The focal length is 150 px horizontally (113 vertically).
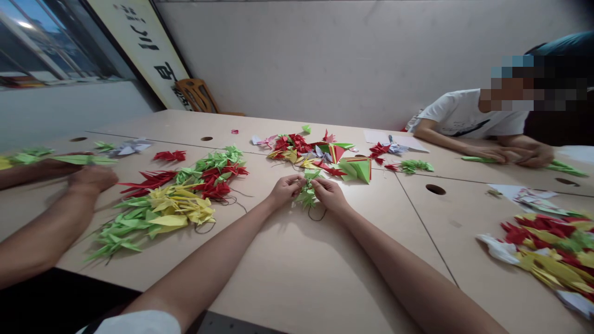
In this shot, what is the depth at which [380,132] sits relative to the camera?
35.23 inches

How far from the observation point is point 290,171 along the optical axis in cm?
52.1

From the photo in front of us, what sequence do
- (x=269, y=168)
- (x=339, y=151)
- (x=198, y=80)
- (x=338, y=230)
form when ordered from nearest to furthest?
(x=338, y=230) < (x=269, y=168) < (x=339, y=151) < (x=198, y=80)

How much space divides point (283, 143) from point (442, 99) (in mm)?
938

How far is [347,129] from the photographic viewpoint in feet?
3.026

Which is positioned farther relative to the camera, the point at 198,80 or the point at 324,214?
the point at 198,80

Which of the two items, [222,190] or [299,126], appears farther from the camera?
[299,126]

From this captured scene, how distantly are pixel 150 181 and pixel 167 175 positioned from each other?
47 mm

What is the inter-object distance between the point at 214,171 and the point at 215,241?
0.274 m

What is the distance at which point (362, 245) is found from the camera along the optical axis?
0.289 meters

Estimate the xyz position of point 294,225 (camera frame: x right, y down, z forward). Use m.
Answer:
(0.006, 0.182, 0.346)

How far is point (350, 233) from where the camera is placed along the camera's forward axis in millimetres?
323

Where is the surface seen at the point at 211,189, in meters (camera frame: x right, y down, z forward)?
(-0.231, 0.082, 0.416)

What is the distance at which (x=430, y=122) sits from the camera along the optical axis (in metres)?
0.840

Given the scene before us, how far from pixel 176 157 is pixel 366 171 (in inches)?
26.97

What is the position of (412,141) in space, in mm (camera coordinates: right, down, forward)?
(666, -193, 806)

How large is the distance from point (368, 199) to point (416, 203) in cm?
14.1

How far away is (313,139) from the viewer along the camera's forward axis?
0.796 meters

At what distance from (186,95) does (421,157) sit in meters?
2.481

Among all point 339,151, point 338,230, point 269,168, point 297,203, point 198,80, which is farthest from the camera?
point 198,80

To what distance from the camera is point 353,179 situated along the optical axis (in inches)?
19.60

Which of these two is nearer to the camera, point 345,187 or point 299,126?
point 345,187

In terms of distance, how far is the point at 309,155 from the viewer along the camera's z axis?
0.554 meters
